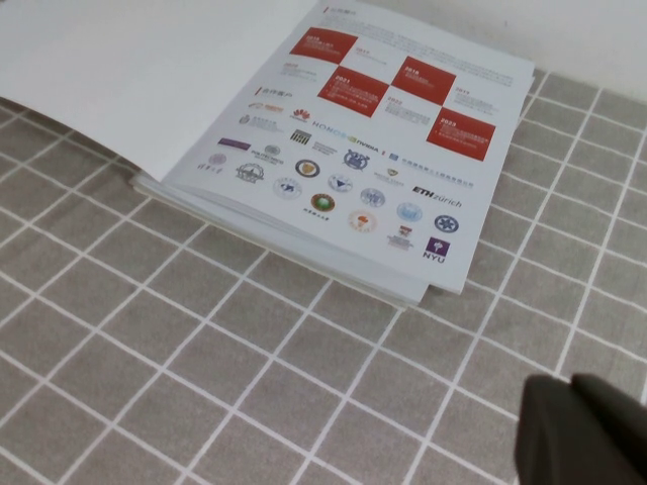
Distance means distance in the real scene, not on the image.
Query: For the log: distance between the point at (168, 408) and the point at (327, 139)? A rough figure will do.
Result: about 23 cm
Query: Given 40 cm, is the point at (168, 408) nearer the camera than that? Reply YES or NO.
Result: YES
Query: Depth-wise, the point at (586, 328) or the point at (637, 114): which comes first?
Result: the point at (586, 328)
Query: Tell me how far it is between the point at (586, 328) and the point at (536, 197). A rough figure will do.
Result: about 12 cm
Query: What's the camera depth reading for the point at (524, 289)? A rough figure will do.
Result: about 41 cm
Query: please estimate depth for the point at (536, 197)
A rough figure will do.
Result: about 47 cm
